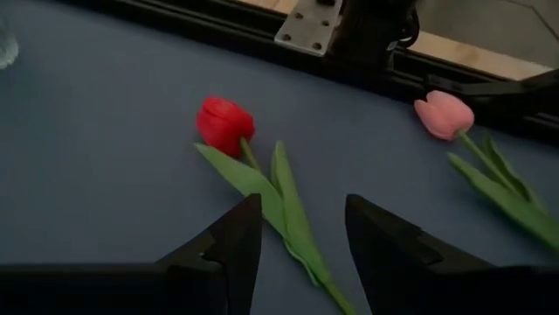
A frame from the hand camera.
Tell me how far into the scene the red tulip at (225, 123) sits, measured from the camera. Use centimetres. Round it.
18 cm.
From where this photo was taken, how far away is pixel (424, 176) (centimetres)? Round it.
Around 21 cm.
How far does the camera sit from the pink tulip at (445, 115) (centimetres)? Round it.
The pink tulip at (445, 115) sits about 23 cm away.
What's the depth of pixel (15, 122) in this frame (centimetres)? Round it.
I'd say 19 cm.
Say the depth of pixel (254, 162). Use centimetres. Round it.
I'd say 18 cm.
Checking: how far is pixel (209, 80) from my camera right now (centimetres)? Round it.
Looks like 25 cm.
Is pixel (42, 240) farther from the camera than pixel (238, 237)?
yes
